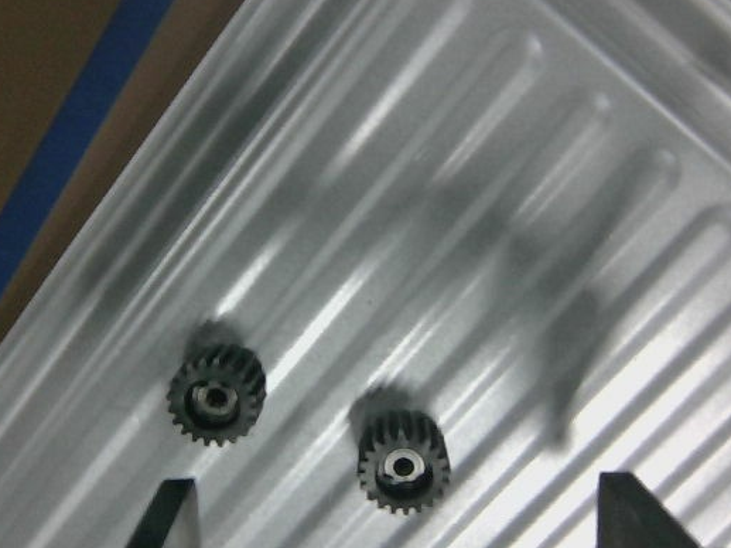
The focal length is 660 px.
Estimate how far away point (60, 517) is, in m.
0.172
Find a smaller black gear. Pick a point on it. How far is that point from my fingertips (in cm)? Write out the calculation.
Where the fingertips would meet: pixel (393, 490), depth ≈ 16.0 cm
Smaller black gear: pixel (218, 391), depth ≈ 15.7 cm
Ahead = object depth − fingertip depth = 15.7 − 16.0 = -0.3 cm
Right of the fingertips ≈ -4.2 cm
Down from the fingertips ≈ -2.5 cm
Distance = √(ahead² + right² + down²) = √((-0.3)² + (-4.2)² + (-2.5)²) = 4.9 cm
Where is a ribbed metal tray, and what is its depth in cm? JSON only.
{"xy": [472, 172], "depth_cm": 14.9}
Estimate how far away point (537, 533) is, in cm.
16.7
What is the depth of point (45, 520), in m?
0.172
